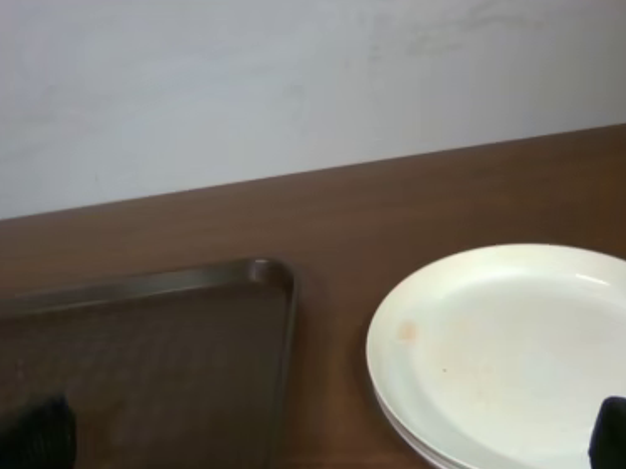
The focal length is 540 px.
The white plate at 526,331 sits on which side of the fingers, left or right?
Right
What's the along-axis gap between the gripper tips and the white plate at 526,331? In m, please. Round it.
0.20 metres
